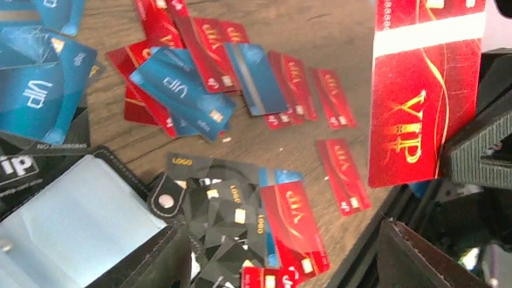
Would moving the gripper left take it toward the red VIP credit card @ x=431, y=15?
No.
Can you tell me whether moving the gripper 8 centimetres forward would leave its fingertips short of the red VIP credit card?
No.
